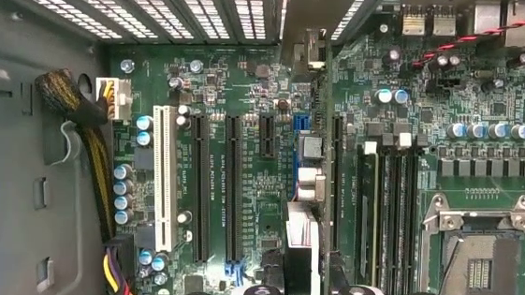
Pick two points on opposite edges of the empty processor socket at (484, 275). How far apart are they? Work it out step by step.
Physical size ≈ 4.8 cm
Endpoints: (444, 274), (517, 276)
Size in pixels = √((517 − 444)² + (276 − 274)²) = 73 px
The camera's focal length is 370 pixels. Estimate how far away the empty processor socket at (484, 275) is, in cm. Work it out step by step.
Depth = focal length × physical size ÷ size in pixels = 370 × 4.8 ÷ 73 = 24.3 cm
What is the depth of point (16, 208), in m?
0.153
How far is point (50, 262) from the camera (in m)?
0.173
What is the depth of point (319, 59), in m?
0.132
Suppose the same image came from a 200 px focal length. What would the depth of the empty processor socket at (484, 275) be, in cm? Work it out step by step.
Depth = focal length × physical size ÷ size in pixels = 200 × 4.8 ÷ 73 = 13.2 cm
